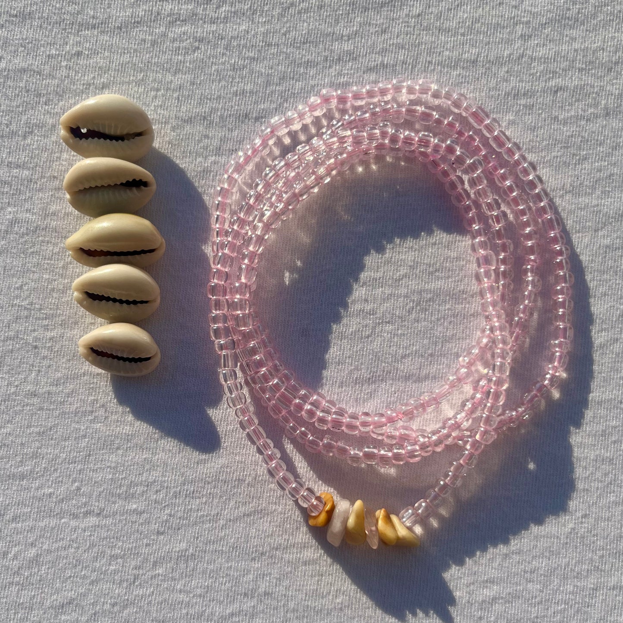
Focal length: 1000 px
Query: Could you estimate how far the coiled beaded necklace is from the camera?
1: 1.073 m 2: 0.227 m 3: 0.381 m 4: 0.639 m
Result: 2: 0.227 m
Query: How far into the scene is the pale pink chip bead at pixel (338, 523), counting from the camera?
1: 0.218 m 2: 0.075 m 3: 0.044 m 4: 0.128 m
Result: 1: 0.218 m
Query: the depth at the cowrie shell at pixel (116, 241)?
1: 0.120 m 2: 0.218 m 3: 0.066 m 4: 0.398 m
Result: 2: 0.218 m
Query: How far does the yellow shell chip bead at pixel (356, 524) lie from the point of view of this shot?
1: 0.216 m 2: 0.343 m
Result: 1: 0.216 m
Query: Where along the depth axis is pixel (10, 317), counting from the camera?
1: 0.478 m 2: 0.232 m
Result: 2: 0.232 m
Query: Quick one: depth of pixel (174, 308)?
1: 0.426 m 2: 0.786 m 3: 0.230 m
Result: 3: 0.230 m
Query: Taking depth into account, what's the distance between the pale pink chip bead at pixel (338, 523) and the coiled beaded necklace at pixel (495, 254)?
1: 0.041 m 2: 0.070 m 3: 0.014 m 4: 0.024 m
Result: 2: 0.070 m
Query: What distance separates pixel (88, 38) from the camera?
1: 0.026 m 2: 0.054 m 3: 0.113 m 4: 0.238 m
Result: 4: 0.238 m
